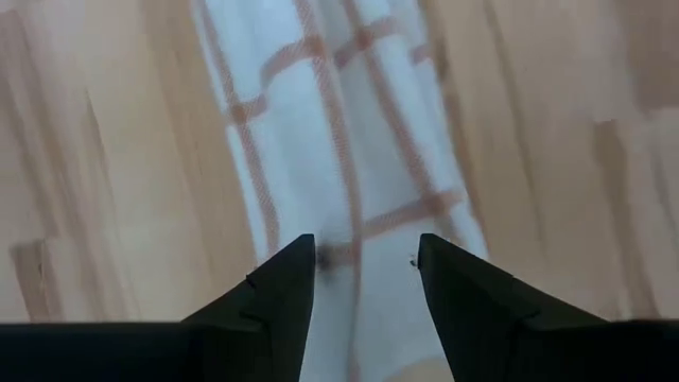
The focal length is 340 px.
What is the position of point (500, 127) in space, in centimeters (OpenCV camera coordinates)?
(6.4, -2.5, 13.5)

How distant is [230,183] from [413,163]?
8.6cm

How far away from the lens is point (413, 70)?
0.453 ft

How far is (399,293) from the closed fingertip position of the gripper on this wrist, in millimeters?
49

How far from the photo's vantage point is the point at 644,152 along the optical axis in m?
0.12

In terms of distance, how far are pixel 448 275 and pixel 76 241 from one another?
0.20m

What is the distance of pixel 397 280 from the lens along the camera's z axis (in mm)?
148

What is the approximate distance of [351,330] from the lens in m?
0.15

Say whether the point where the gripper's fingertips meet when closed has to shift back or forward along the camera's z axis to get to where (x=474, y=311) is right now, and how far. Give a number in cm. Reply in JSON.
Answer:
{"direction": "back", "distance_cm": 3.8}

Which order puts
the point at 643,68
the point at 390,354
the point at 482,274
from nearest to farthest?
the point at 482,274 < the point at 643,68 < the point at 390,354

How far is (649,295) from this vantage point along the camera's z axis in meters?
0.13

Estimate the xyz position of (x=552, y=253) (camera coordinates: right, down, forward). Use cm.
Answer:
(8.5, 2.4, 13.5)

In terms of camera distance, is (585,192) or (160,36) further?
(160,36)

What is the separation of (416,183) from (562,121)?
0.194 feet

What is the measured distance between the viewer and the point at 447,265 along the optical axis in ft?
0.28

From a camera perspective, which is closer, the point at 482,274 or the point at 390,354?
the point at 482,274

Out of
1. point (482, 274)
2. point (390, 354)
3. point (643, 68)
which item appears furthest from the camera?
point (390, 354)

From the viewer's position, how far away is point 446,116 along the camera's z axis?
0.14 metres

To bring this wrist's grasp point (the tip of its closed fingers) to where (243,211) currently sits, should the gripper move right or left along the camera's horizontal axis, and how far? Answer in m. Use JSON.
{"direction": "left", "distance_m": 0.056}

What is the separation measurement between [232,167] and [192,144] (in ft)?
0.08

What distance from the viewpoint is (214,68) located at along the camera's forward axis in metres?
0.16

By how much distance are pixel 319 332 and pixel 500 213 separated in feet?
0.31

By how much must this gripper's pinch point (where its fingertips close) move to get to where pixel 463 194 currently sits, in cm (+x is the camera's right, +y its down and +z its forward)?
(4.0, -1.8, 3.0)

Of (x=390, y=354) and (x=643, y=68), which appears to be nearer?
(x=643, y=68)

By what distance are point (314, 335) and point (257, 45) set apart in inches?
5.31

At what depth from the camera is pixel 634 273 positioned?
129 millimetres

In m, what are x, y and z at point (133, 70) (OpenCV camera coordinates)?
(-0.102, -0.061, 0.170)
